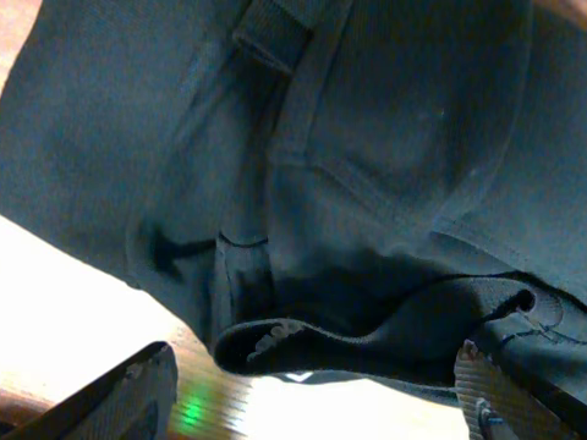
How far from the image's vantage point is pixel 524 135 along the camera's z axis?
0.158 metres

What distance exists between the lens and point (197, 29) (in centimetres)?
14.4

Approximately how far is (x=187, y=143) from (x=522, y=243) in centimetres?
15.2

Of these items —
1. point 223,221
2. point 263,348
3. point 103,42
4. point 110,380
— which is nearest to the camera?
point 110,380

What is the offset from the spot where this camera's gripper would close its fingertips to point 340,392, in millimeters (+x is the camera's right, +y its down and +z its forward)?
(20, 58, 113)

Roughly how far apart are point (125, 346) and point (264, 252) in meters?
0.087

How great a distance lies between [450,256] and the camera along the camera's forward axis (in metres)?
0.178

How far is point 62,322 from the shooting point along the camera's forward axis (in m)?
0.192

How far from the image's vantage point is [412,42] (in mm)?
143

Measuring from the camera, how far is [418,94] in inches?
5.86

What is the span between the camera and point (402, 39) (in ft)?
0.469

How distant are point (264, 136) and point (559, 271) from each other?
0.152 m

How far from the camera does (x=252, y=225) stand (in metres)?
0.171

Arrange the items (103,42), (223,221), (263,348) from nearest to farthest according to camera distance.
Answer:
1. (103,42)
2. (223,221)
3. (263,348)

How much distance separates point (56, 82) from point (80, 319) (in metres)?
0.106

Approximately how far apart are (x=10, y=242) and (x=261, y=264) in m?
0.108

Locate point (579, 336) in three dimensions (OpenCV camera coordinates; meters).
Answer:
(0.151, 0.062, 0.199)

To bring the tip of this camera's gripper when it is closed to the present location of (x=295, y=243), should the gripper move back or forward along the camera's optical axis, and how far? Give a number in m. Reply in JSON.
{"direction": "forward", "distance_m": 0.077}

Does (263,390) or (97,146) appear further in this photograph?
(263,390)

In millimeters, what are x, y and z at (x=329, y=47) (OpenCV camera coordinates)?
(13, -63, 144)

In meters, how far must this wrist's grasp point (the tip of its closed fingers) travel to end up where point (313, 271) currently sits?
0.086

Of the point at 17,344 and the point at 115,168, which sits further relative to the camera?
the point at 17,344

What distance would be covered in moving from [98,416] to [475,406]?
7.9 centimetres

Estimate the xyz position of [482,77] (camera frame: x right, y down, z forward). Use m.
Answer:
(0.073, -0.055, 0.147)

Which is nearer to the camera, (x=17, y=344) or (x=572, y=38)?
(x=572, y=38)

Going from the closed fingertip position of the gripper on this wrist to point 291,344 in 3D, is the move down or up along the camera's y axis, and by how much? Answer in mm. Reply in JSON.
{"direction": "down", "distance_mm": 26}

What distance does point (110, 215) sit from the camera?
0.170 metres
